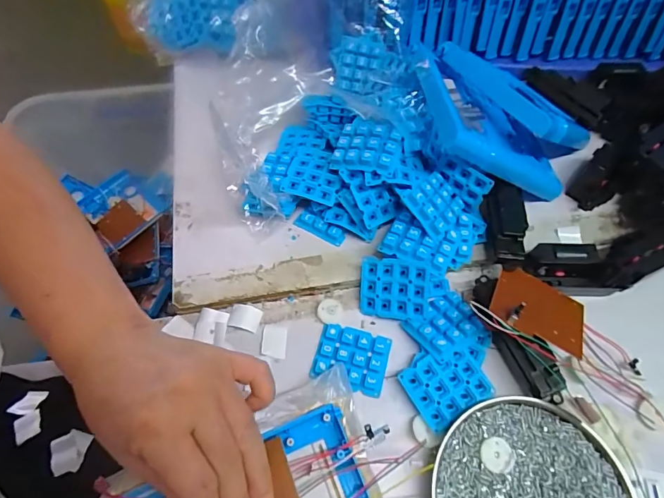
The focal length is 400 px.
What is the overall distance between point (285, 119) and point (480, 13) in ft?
0.81

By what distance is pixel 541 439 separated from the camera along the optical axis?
299mm

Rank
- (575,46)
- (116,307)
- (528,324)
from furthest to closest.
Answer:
1. (575,46)
2. (528,324)
3. (116,307)

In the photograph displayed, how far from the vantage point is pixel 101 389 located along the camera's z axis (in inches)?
8.91

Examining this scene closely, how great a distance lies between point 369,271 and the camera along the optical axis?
0.35m

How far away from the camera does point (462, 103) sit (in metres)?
0.38

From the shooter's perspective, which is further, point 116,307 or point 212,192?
point 212,192

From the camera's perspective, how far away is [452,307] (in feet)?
1.12

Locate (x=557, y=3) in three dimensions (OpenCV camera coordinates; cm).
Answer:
(24.3, -26.5, 43.1)

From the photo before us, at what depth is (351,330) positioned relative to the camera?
34.6 cm

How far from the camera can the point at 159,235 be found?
0.78 meters

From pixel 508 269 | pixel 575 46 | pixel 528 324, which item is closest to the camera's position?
pixel 528 324

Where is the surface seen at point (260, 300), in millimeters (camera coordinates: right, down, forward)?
(-64, 45, 357)

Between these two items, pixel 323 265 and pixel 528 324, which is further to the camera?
pixel 323 265

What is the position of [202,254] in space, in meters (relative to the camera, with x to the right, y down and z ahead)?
(-0.118, 0.005, 0.367)

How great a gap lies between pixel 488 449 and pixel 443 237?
6.46 inches

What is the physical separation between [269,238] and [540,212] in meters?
0.27

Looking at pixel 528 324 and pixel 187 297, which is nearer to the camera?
pixel 528 324

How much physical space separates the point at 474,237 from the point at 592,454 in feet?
0.60

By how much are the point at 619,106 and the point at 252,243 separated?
16.14 inches

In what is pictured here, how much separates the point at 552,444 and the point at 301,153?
32.2 cm

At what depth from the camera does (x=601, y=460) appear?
0.935 ft

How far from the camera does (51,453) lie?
34.2 cm
